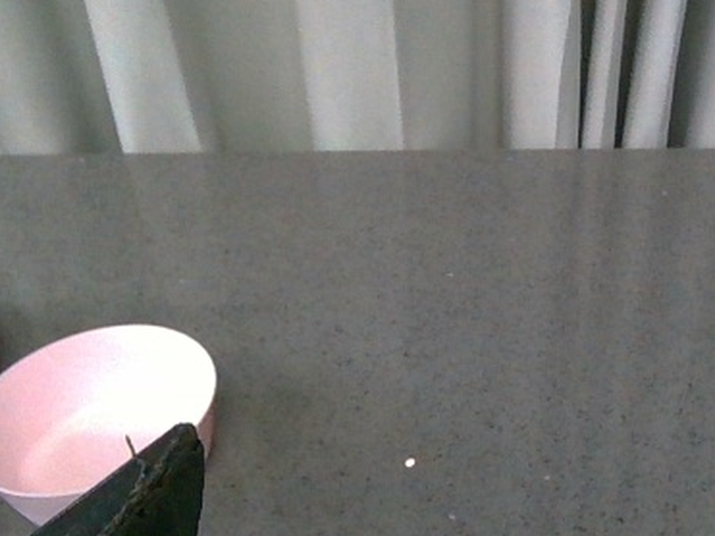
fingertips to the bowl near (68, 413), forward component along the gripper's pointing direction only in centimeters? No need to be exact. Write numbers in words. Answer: Twenty-five centimetres.
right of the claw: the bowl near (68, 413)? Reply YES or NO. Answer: NO.
